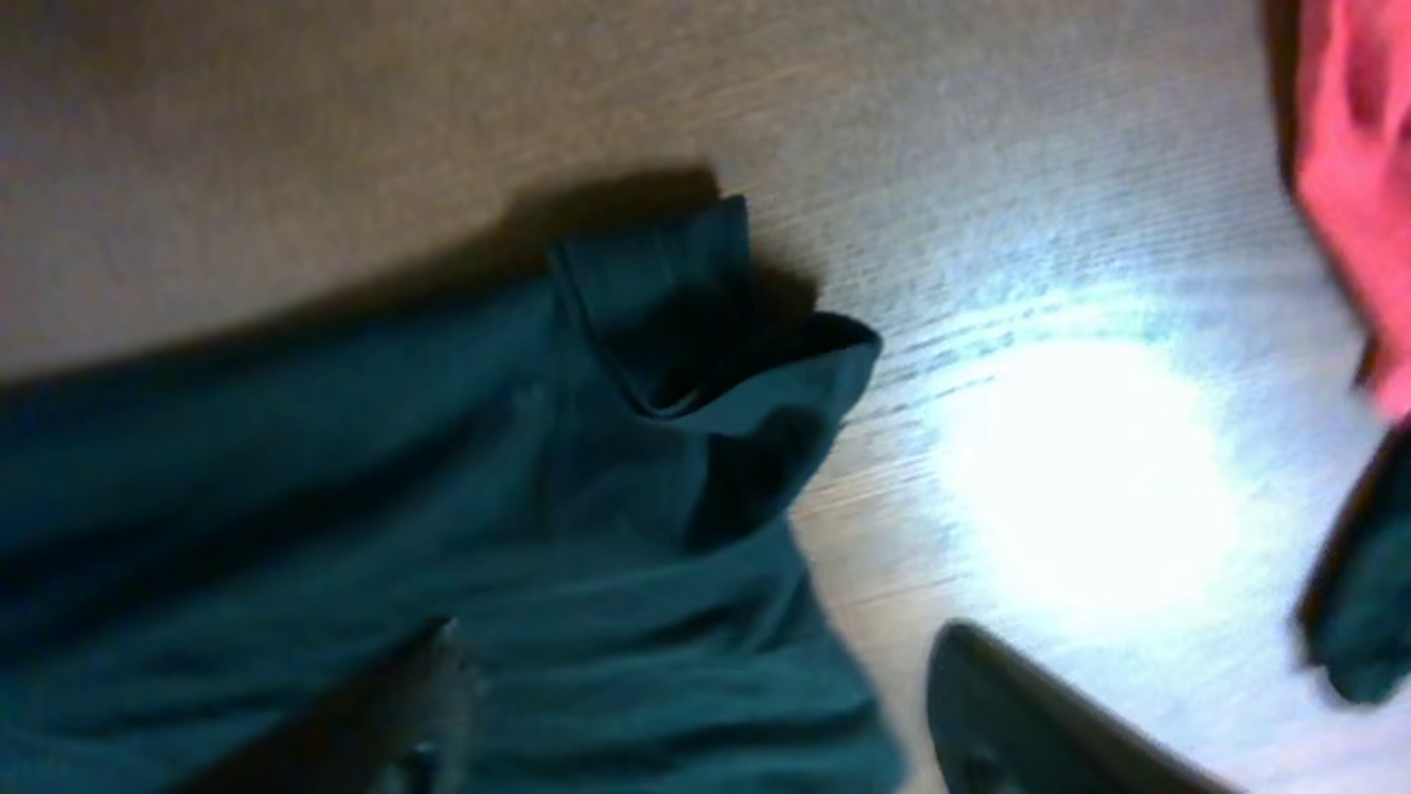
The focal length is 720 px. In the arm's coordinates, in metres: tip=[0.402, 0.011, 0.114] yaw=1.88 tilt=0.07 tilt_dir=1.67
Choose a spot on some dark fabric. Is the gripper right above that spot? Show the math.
Dark fabric: pixel (516, 462)
Where the gripper would land: (677, 379)
Gap right in the image ≈ -0.048 m
Gap up in the image ≈ -0.037 m
Image right, in the arm's axes = (cos(yaw), sin(yaw)) = (cos(1.88), sin(1.88)) = (-0.304, 0.953)
Image up, in the arm's axes = (-sin(yaw), cos(yaw)) = (-0.953, -0.304)
Move = gap right * image right + gap up * image up = -0.048 * (-0.304, 0.953) + (-0.037) * (-0.953, -0.304) = (0.050, -0.034) m
New position = tip + move = (0.402, 0.011) + (0.050, -0.034) = (0.452, -0.023) m
Length of the move = sqrt(0.050^2 + (-0.034)^2) = 0.060 m
Lined up (within 0.02 m)? 0.060 >= 0.02, so no
